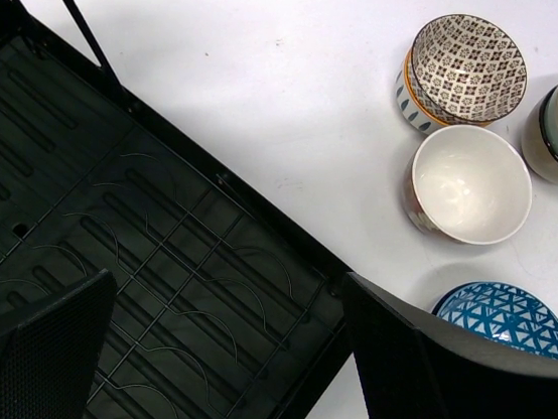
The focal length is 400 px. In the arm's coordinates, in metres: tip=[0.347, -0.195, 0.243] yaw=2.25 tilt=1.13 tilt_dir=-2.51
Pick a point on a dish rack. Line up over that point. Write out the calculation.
Dish rack: at (56, 179)
Where the gripper would land: (213, 309)
Offset right in the picture ≈ -0.149 m
Offset up in the picture ≈ 0.116 m
Picture right, in the arm's axes = (cos(yaw), sin(yaw)) = (cos(2.25), sin(2.25)) = (-0.628, 0.778)
Picture up, in the arm's axes = (-sin(yaw), cos(yaw)) = (-0.778, -0.628)
Move = offset right × picture right + offset up × picture up = -0.149 × (-0.628, 0.778) + 0.116 × (-0.778, -0.628) = (0.003, -0.189) m
New position = tip + move = (0.347, -0.195) + (0.003, -0.189) = (0.350, -0.384) m
Distance to move = √(0.003² + (-0.189)²) = 0.189 m
Lined up to begin with (within 0.02 m)? 0.189 ≥ 0.02, so no
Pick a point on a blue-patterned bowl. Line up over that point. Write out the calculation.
Blue-patterned bowl: at (498, 310)
Where the gripper would land: (213, 309)
Offset right in the picture ≈ 0.260 m
Offset up in the picture ≈ 0.002 m
Picture right, in the arm's axes = (cos(yaw), sin(yaw)) = (cos(2.25), sin(2.25)) = (-0.628, 0.778)
Picture up, in the arm's axes = (-sin(yaw), cos(yaw)) = (-0.778, -0.628)
Move = offset right × picture right + offset up × picture up = 0.260 × (-0.628, 0.778) + 0.002 × (-0.778, -0.628) = (-0.165, 0.201) m
New position = tip + move = (0.347, -0.195) + (-0.165, 0.201) = (0.182, 0.006) m
Distance to move = √((-0.165)² + 0.201²) = 0.260 m
Lined up to begin with (within 0.02 m)? 0.260 ≥ 0.02, so no
